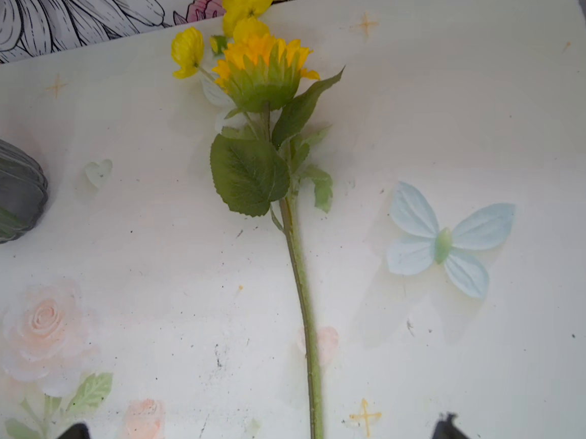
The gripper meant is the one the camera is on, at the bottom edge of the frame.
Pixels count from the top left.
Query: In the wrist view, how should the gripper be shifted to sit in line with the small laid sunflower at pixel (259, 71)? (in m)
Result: 0.002 metres left / 0.080 metres up.
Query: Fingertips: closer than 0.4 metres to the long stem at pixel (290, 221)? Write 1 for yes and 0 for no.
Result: 1
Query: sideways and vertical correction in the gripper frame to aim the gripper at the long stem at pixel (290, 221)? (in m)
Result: 0.027 metres right / 0.043 metres down.
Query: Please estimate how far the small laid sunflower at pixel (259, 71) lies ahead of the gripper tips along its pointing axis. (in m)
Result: About 0.263 metres.
